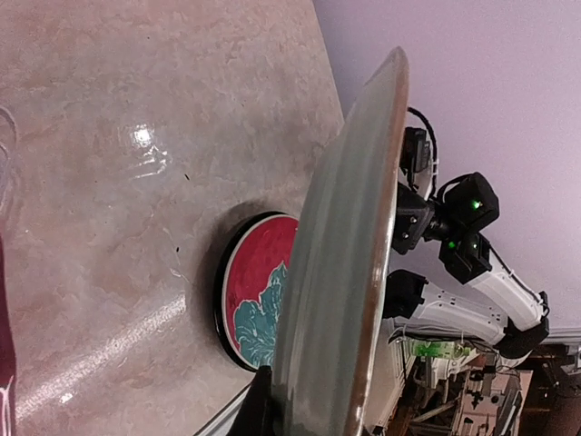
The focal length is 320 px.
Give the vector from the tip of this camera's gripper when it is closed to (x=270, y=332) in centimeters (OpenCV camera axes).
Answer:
(-3.0, 10.5, 32.6)

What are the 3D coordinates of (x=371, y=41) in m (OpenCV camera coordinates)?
(0.186, -0.410, 0.649)

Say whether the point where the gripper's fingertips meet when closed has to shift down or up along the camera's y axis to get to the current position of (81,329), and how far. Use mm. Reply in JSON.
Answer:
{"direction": "down", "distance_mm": 51}

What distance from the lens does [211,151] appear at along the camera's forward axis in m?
0.384

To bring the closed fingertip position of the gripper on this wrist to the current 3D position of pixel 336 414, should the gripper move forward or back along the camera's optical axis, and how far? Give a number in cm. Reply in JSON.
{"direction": "back", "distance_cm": 3.9}

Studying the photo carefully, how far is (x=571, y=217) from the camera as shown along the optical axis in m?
0.518

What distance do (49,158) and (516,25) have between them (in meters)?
0.788

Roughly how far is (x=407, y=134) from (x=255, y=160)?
0.210 meters

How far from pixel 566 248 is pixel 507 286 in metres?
0.292

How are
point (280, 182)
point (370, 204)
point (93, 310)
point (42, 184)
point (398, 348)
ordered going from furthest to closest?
point (398, 348) → point (280, 182) → point (93, 310) → point (42, 184) → point (370, 204)

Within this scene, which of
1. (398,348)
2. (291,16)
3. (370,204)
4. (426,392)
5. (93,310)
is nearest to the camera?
(370,204)

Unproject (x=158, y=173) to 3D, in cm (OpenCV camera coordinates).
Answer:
(-14.3, -4.8, 32.3)

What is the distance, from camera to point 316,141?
0.581 m

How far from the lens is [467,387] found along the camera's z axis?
3.443m

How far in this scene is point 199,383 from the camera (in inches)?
13.55

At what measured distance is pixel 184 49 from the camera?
0.349 m

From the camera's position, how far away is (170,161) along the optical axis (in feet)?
1.098

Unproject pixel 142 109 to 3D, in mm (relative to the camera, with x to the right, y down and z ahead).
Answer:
(-159, -117, 306)

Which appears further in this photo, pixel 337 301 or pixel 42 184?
pixel 42 184

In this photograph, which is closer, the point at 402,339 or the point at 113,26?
the point at 113,26

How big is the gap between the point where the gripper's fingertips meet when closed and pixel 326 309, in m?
0.044

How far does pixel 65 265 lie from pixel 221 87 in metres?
0.291

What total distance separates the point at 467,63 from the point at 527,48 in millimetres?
141

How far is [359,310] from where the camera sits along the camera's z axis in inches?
2.27

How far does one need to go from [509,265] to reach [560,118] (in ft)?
1.174

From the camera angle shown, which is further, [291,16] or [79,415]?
[291,16]

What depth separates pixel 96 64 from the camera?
25.8 centimetres
